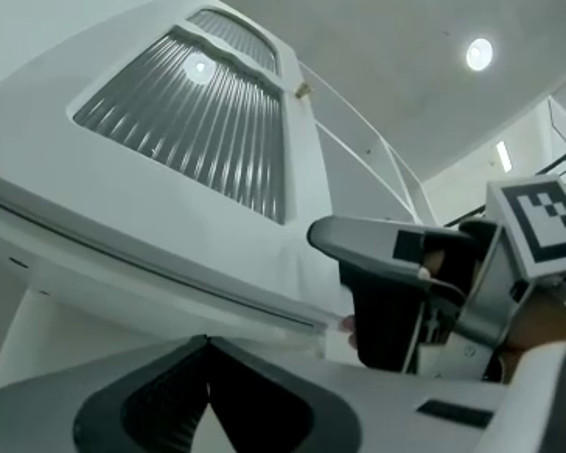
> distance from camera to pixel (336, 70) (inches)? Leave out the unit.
131.0
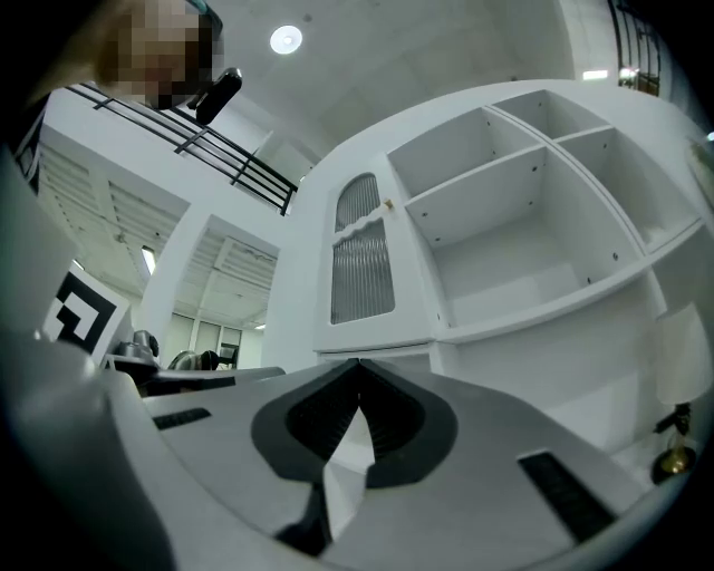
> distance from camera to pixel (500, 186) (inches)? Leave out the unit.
12.0
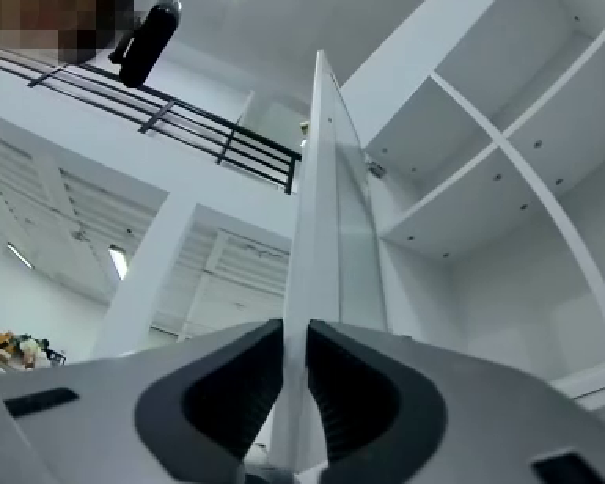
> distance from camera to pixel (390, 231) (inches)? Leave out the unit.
17.1
